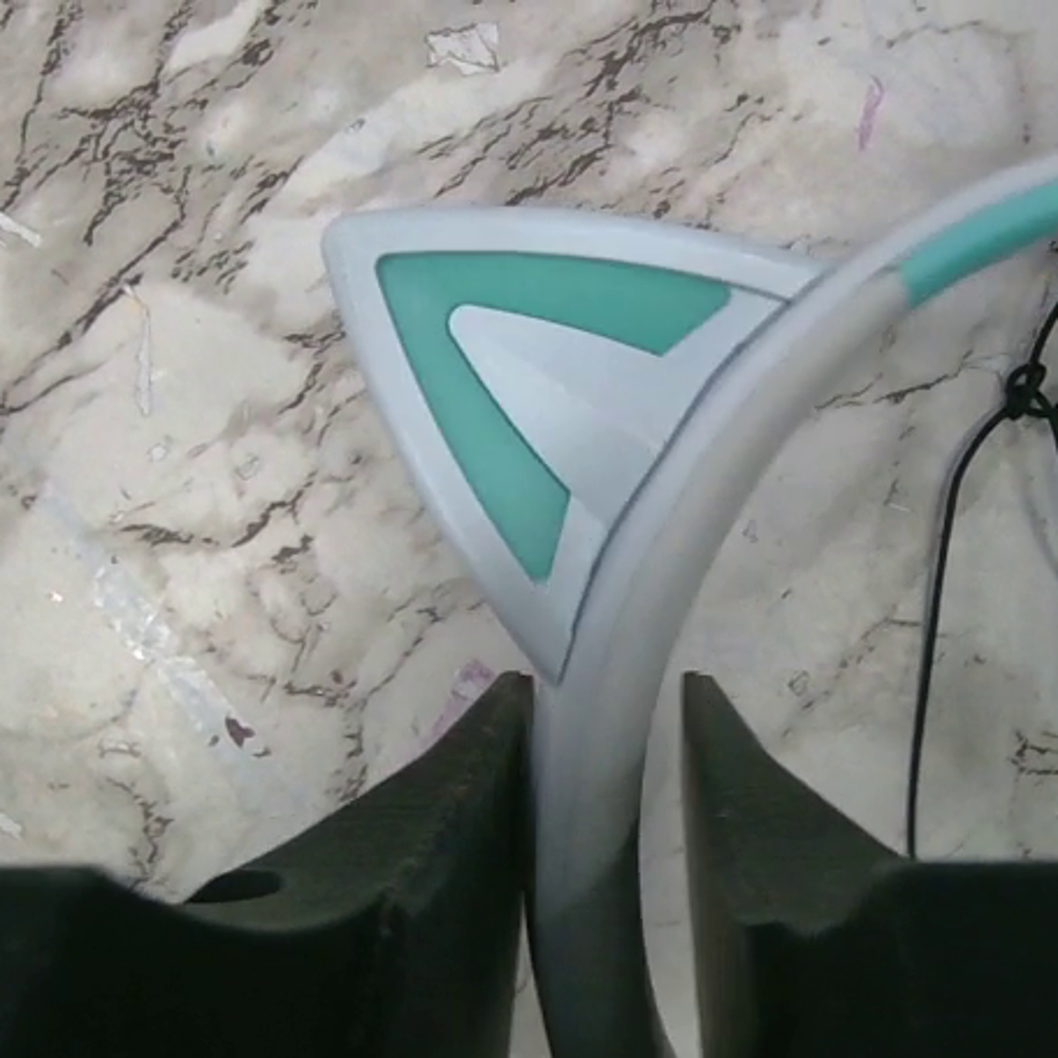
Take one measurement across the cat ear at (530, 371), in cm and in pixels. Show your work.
Physical size ≈ 3.4 cm
Edge pixels: (325, 238), (660, 455)
Apparent size = √((660 − 325)² + (455 − 238)²) = 399 px
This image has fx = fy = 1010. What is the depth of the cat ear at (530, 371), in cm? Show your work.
Distance = focal length × physical size / apparent size = 1010 × 3.4 / 399 = 8.6 cm
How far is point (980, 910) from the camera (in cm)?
3.3
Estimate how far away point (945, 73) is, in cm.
16.5
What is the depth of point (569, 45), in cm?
15.9
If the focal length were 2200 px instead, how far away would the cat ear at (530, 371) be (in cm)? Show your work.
Distance = focal length × physical size / apparent size = 2200 × 3.4 / 399 = 18.7 cm
